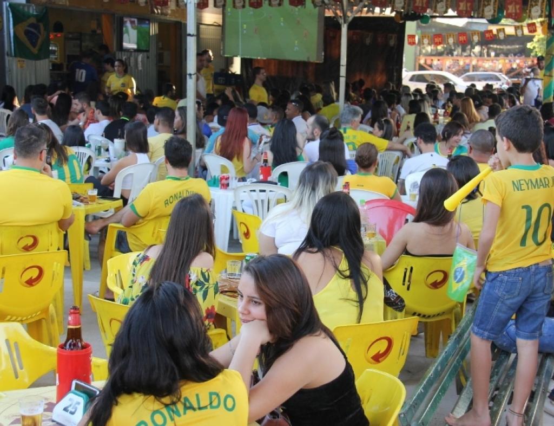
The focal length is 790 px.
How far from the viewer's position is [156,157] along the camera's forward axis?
299 inches

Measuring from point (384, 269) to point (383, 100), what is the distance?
27.0 ft

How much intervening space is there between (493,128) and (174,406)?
25.7 feet

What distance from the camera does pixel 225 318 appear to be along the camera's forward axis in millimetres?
4145

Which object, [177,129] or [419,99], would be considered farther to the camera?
[419,99]

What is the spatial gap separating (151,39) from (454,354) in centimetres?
1462

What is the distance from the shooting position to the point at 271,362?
2541mm

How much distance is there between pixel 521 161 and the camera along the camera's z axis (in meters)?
3.39

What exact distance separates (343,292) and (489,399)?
106cm

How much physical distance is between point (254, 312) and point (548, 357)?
2315 millimetres

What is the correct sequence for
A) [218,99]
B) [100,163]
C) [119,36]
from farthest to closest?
[119,36] > [218,99] > [100,163]

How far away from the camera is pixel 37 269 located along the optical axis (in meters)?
4.09

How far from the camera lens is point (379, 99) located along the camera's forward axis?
1185 cm

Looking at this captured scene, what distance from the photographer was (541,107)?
11.7 m

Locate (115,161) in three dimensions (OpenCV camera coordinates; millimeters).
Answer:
(-1607, -509, 7910)

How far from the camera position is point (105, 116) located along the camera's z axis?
934 centimetres

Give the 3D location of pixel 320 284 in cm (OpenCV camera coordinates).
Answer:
(18, 30, 337)

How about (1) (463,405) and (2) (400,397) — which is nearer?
(2) (400,397)

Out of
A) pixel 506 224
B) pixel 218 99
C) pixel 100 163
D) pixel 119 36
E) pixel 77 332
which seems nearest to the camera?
pixel 77 332

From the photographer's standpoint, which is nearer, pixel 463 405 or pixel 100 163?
pixel 463 405

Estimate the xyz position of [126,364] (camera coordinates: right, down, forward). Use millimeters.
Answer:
(-380, 382, 2010)

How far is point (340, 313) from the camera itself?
3.34m

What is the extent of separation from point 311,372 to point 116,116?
766 cm
